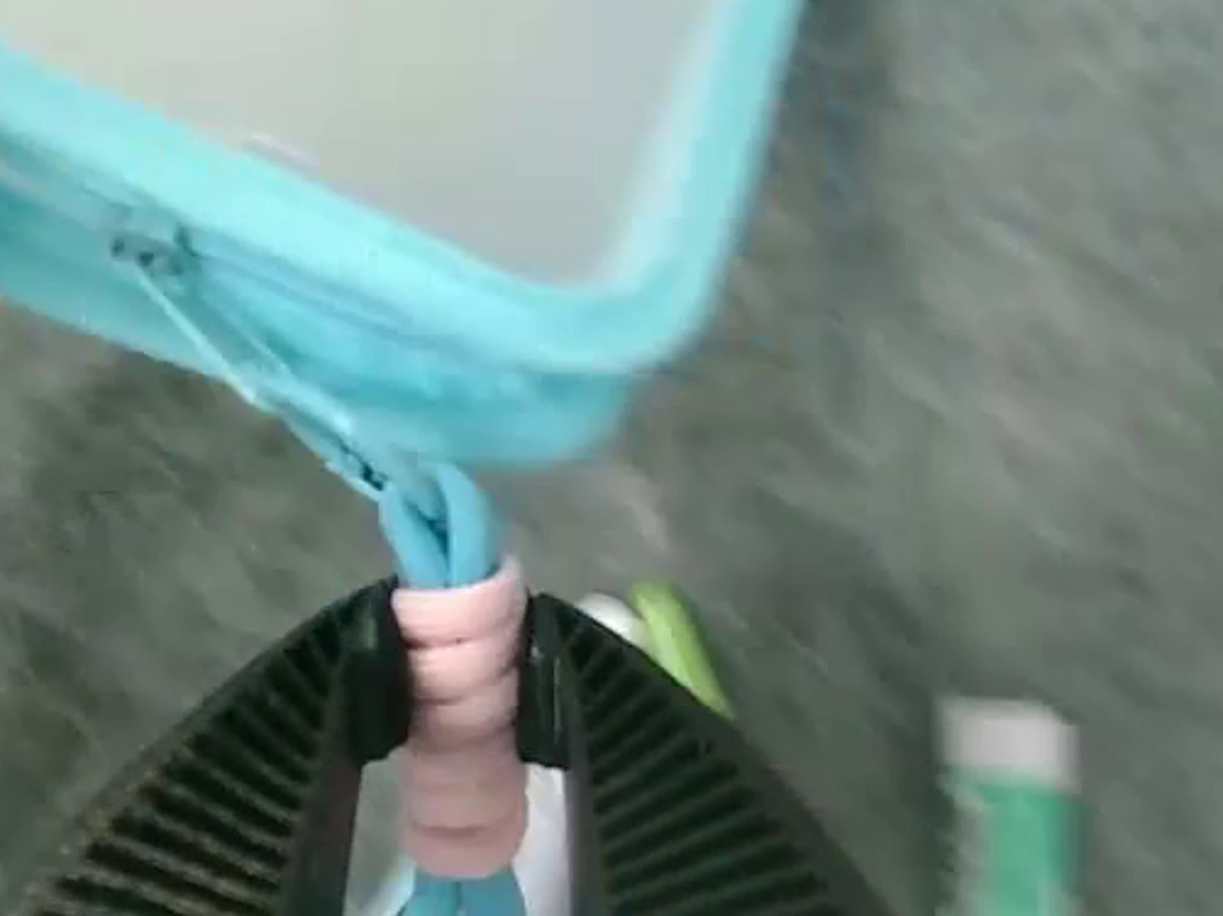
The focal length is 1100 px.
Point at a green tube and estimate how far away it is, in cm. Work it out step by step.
Pixel: (1009, 853)
Endpoints: (955, 869), (1080, 864)
Size in pixels = sqrt((1080 - 955)**2 + (869 - 864)**2) = 125 px
Actual size ~ 2.4 cm
Depth = focal length * actual size / size in pixels = 1100 * 2.4 / 125 = 21.1 cm
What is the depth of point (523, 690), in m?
0.126
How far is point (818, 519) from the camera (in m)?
0.219
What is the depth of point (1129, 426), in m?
0.224
